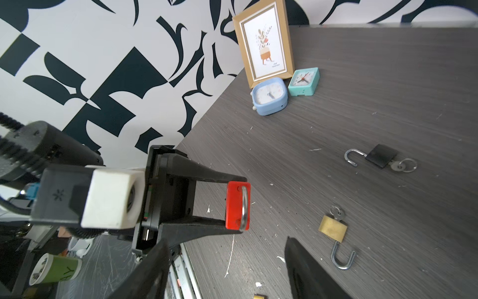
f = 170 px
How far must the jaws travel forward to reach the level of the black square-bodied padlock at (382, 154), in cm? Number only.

18.6

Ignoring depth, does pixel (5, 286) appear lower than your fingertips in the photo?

yes

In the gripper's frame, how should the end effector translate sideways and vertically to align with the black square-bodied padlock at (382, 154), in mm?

264 right / 44 down

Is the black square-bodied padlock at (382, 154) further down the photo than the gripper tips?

no

